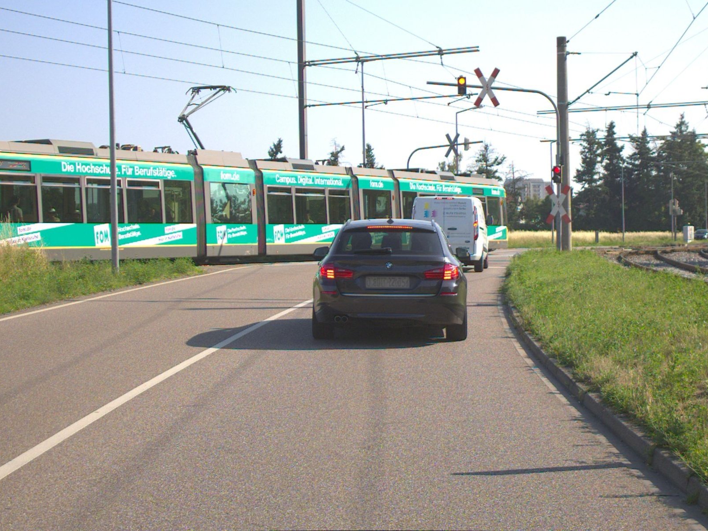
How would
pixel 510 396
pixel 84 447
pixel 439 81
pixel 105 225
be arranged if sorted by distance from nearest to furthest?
pixel 84 447
pixel 510 396
pixel 105 225
pixel 439 81

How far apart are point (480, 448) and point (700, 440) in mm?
2000

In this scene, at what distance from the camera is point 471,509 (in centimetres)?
786

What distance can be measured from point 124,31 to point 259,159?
15804 mm

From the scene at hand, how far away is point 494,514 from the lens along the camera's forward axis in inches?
306

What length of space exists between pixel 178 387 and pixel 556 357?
14.8 ft

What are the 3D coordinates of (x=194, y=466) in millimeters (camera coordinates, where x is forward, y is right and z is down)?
(9131, -962, 1202)

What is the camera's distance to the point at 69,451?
9780 millimetres

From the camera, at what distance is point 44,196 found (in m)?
42.1

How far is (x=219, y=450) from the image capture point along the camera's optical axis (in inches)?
383

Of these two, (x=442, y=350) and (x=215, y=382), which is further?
(x=442, y=350)

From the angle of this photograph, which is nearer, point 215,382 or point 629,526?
point 629,526

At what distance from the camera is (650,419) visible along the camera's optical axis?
1038 centimetres

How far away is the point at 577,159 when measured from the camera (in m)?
51.2

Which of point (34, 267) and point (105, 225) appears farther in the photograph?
point (105, 225)

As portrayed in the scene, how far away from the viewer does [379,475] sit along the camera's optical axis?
8.92 m

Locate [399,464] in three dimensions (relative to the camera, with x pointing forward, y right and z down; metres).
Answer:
(9.28, 0.28, 1.21)

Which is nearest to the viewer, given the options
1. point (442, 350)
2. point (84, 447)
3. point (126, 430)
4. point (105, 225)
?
point (84, 447)

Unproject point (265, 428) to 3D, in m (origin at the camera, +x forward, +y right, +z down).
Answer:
(10.85, -0.63, 1.15)

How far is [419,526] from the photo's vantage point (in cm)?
753

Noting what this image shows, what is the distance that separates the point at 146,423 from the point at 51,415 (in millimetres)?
759

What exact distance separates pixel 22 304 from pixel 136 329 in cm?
429

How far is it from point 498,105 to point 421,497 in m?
40.5
